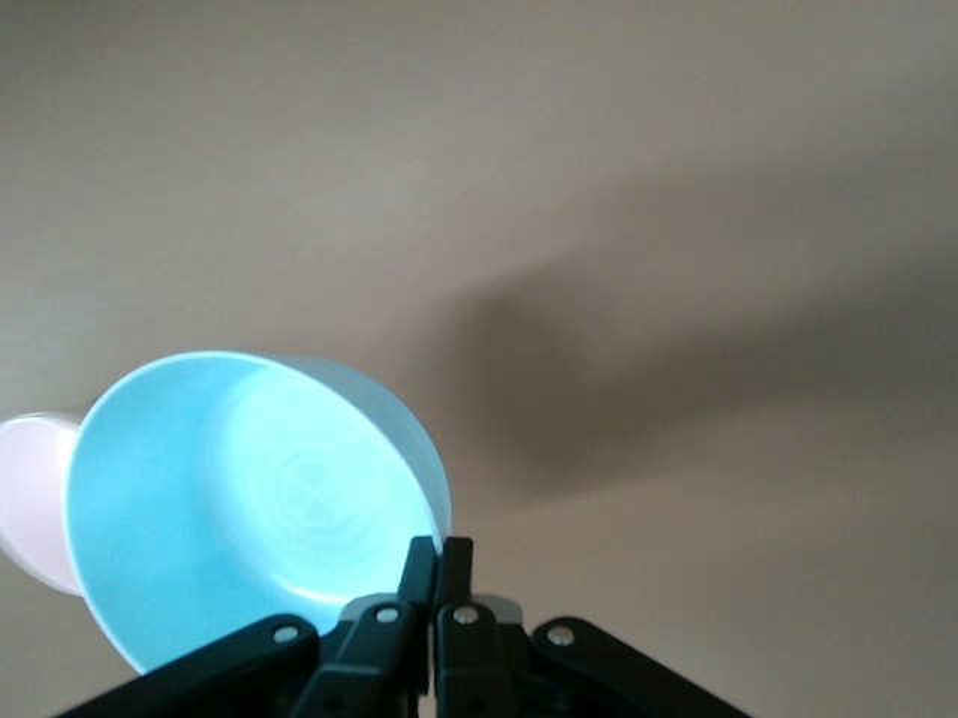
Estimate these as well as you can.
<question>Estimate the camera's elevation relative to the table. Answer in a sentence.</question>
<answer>It's 0.282 m up.</answer>
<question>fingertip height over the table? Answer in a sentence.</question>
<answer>I'd estimate 0.150 m.</answer>
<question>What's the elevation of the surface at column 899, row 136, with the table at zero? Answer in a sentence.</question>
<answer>Its height is 0.000 m.</answer>
